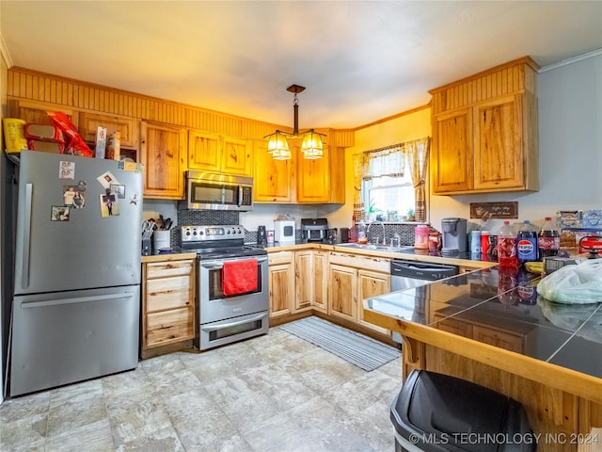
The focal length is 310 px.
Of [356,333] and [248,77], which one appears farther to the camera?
[356,333]

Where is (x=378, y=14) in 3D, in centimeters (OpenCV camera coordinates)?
(44, -120, 178)

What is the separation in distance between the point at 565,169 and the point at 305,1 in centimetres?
225

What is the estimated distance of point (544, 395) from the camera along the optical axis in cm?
94

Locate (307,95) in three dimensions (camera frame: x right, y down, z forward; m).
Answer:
(0.06, -1.24, 2.98)

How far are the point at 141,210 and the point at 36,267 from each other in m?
0.79

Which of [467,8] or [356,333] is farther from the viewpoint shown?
[356,333]

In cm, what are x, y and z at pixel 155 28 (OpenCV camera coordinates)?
(-89, -121, 192)

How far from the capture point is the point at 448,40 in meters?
2.07

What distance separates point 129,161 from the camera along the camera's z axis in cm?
265

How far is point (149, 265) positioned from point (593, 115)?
3.63 meters

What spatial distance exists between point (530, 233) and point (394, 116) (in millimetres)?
2027

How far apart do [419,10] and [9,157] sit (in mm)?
2869

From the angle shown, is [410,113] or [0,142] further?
[410,113]

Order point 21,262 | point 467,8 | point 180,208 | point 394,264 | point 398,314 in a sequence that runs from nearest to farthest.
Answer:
point 398,314
point 467,8
point 21,262
point 394,264
point 180,208

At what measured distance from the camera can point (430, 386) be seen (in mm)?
1016

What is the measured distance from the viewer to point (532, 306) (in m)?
1.14

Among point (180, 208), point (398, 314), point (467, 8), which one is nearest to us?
point (398, 314)

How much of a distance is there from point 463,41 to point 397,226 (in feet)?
6.57

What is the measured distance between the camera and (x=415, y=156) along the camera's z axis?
3.42m

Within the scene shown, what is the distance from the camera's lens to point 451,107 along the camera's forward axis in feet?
9.05

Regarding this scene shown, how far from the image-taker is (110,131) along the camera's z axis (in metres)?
2.83

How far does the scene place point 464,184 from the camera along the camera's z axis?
270 cm
